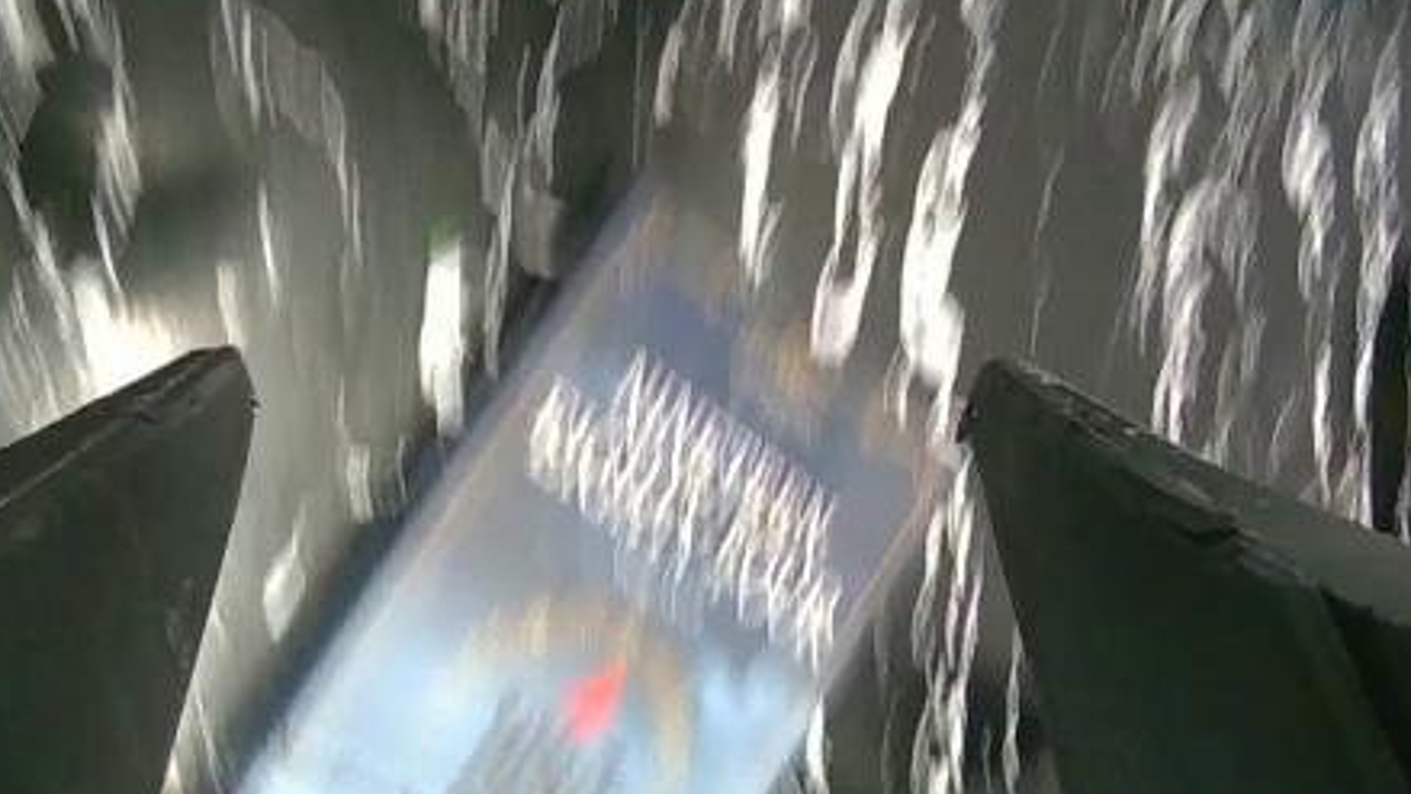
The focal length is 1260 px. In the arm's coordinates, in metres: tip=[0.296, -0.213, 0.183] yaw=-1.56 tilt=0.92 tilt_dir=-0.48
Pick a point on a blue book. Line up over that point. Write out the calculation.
Blue book: pixel (628, 667)
Spot straight below the gripper: (230, 249)
Gap right in the picture ~ 0.103 m
Gap up in the picture ~ -0.119 m
Picture right, in the arm's axes = (cos(yaw), sin(yaw)) = (cos(-1.56), sin(-1.56)) = (0.011, -1.000)
Picture up, in the arm's axes = (-sin(yaw), cos(yaw)) = (1.000, 0.011)
Move = gap right * picture right + gap up * picture up = 0.103 * (0.011, -1.000) + (-0.119) * (1.000, 0.011) = (-0.118, -0.104) m
New position = tip + move = (0.296, -0.213) + (-0.118, -0.104) = (0.178, -0.317) m
Distance to move = sqrt((-0.118)**2 + (-0.104)**2) = 0.157 m
Lined up to begin with (within 0.02 m)? 0.157 >= 0.02, so no
